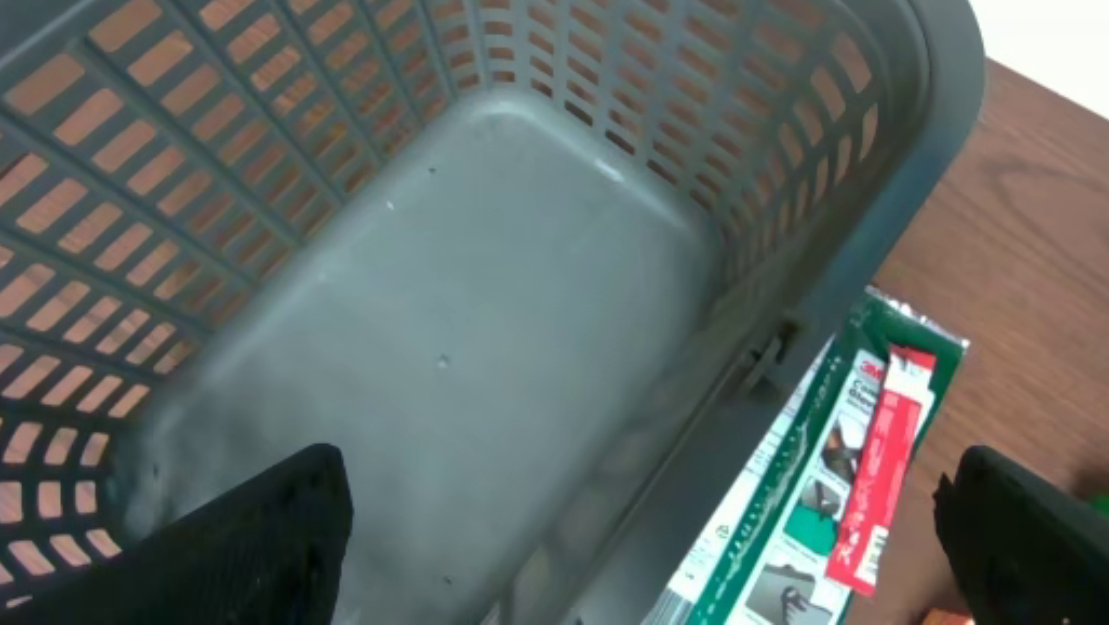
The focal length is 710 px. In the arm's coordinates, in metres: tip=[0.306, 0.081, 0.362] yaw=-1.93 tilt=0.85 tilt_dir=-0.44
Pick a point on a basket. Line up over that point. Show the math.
Basket: at (896, 42)
Where the gripper would land: (583, 513)
Gap right in the picture: about 0.104 m
Gap up in the picture: about 0.164 m
Picture right, in the arm's axes = (cos(yaw), sin(yaw)) = (cos(-1.93), sin(-1.93)) = (-0.352, -0.936)
Picture up, in the arm's axes = (-sin(yaw), cos(yaw)) = (0.936, -0.352)
Move = gap right * picture right + gap up * picture up = 0.104 * (-0.352, -0.936) + 0.164 * (0.936, -0.352) = (0.117, -0.155) m
Goal = tip + move = (0.306, 0.081) + (0.117, -0.155) = (0.423, -0.074) m
Length of the move = sqrt(0.117^2 + (-0.155)^2) = 0.194 m
Lined up to begin with (within 0.02 m)? 0.194 >= 0.02, so no
